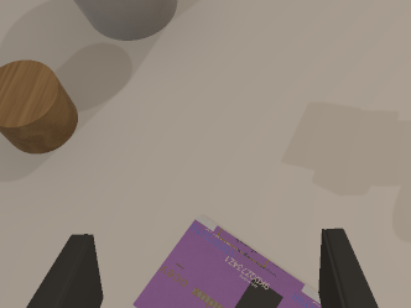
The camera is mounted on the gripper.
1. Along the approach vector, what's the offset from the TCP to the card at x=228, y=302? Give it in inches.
2.0 inches
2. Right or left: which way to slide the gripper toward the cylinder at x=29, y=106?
left
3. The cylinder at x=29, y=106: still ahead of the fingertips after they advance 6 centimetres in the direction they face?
yes
